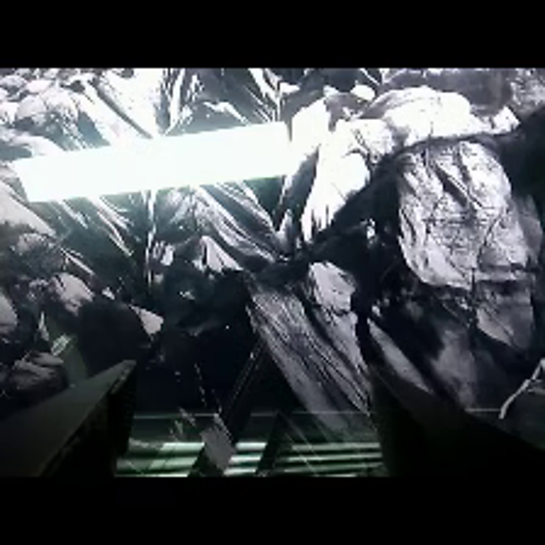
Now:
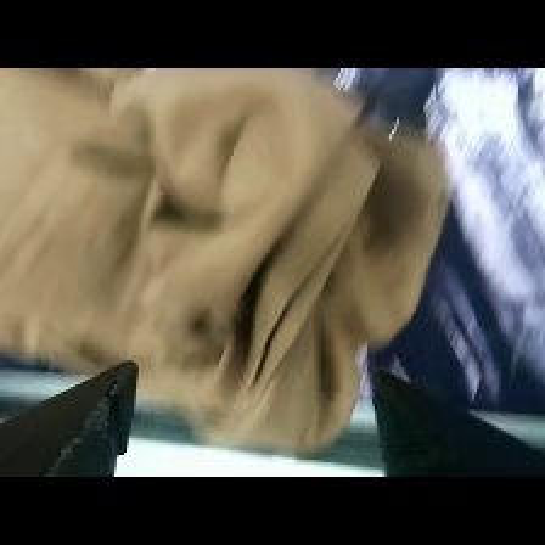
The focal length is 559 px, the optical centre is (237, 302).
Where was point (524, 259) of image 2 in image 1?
[333, 403]
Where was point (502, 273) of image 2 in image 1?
[321, 413]
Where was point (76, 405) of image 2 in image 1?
on the gripper
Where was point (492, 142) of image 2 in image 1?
[296, 331]
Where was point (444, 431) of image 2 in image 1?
on the gripper
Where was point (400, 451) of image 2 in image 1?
on the gripper
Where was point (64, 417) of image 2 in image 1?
on the gripper
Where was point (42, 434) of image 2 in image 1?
on the gripper
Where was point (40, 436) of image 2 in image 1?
on the gripper
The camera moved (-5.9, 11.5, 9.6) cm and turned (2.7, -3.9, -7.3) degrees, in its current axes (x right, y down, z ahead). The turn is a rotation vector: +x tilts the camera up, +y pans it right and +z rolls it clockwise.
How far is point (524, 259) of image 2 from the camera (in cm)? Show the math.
Match in image 1: (333, 403)
Lens distortion: small
Corrected for the turn = (333, 403) rotated by (-2.7, 3.9, 7.3) degrees = (358, 446)
Shift in y = 446 - 259 = 187 px
Pixels from centre = 446 - 302 = 144 px
Depth = (focal length * move down - pixels from centre * move ahead) / shift = (559 * 11.5 - 144 * 9.6) / 187 = (6428.5 - 1382.4) / 187 = 5046.1 / 187 = 27.0 cm
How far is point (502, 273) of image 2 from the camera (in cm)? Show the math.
Match in image 1: (321, 413)
Lens distortion: small
Corrected for the turn = (321, 413) rotated by (-2.7, 3.9, 7.3) degrees = (345, 455)
Shift in y = 455 - 273 = 182 px
Pixels from centre = 455 - 302 = 153 px
Depth = (focal length * move down - pixels from centre * move ahead) / shift = (559 * 11.5 - 153 * 9.6) / 182 = (6428.5 - 1468.8) / 182 = 4959.7 / 182 = 27.3 cm
